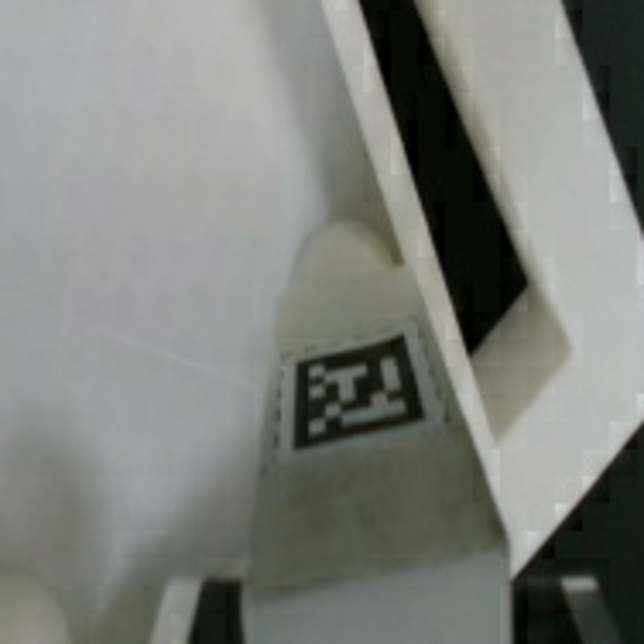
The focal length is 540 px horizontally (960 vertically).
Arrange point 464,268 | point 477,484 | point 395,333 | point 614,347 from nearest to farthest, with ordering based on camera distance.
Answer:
point 477,484
point 395,333
point 614,347
point 464,268

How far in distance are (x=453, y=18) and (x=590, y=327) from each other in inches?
2.01

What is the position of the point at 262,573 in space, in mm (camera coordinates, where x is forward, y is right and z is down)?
(64, -7, 17)

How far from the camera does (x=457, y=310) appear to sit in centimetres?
14.7

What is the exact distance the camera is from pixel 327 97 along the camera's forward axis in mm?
137

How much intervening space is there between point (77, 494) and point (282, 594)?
0.118 m

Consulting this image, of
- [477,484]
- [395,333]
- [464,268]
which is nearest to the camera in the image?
[477,484]

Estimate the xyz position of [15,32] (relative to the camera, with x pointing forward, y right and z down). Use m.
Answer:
(0.135, -0.074, -0.039)

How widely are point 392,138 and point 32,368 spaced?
105mm

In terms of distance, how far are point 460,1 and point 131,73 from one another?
8.0 cm

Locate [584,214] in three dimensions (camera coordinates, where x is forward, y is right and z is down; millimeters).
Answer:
(117, 57, -13)

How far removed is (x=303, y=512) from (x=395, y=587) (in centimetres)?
1.5

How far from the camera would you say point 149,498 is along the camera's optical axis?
159mm

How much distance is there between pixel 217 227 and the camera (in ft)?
0.471

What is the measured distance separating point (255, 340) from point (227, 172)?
0.088 ft

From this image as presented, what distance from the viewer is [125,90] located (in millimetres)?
137

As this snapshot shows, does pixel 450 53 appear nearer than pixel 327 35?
Yes

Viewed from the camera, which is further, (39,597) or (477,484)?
(39,597)

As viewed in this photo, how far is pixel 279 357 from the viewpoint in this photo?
3.96 inches

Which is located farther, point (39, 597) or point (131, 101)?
point (39, 597)

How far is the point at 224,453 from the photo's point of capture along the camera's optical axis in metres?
0.156

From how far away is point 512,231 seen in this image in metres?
0.123

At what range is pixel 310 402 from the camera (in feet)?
0.289
